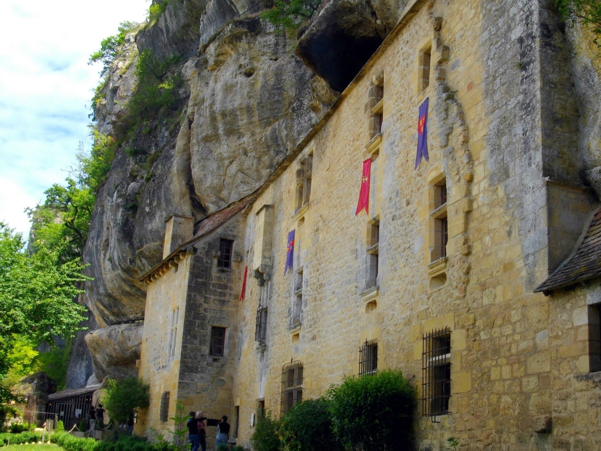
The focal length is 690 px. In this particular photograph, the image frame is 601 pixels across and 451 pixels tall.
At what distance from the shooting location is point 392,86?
47.4 feet

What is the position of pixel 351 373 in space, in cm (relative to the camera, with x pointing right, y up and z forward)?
(105, -305, 1410)

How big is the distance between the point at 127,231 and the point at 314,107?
14.3 m

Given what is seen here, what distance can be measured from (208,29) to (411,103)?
62.4 feet

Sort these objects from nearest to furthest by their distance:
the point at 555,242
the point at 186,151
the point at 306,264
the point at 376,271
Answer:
the point at 555,242
the point at 376,271
the point at 306,264
the point at 186,151

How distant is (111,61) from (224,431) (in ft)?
98.1

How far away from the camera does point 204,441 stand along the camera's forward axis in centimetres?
2005

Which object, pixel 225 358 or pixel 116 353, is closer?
pixel 225 358

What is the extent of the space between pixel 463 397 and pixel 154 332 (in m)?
19.1

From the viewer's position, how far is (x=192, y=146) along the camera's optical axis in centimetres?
2814

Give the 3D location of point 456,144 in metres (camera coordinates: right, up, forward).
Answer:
(2.60, 1.34, 11.34)

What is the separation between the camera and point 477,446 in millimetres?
9448

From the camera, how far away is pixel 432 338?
11.2 meters

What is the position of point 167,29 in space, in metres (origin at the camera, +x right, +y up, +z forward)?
(-6.69, 9.91, 35.16)

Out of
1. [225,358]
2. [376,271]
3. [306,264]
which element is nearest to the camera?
[376,271]

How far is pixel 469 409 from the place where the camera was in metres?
9.80

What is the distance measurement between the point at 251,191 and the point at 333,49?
8.83 m

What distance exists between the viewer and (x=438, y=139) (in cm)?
1200

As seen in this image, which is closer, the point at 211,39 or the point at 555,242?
the point at 555,242

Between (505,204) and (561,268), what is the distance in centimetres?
155

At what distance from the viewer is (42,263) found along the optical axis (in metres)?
27.4

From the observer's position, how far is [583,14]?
9000 millimetres
